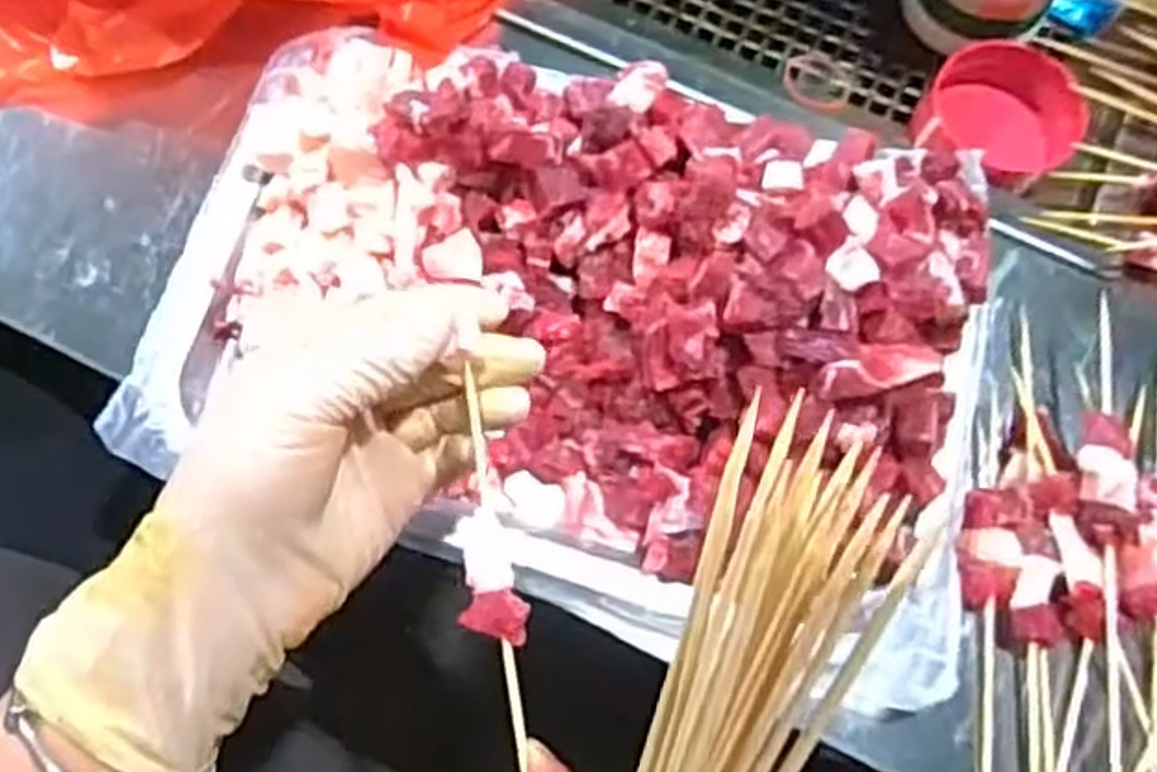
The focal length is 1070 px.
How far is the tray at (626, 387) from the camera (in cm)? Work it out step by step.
Edge pixels: (99, 414), (955, 687)
Physical span: about 33.4 cm
Span in the image = sqrt((955 - 99)^2 + (687 - 414)^2) = 898 px
Distance = focal length * physical span / span in the image = 1070 * 33.4 / 898 = 39.8 cm
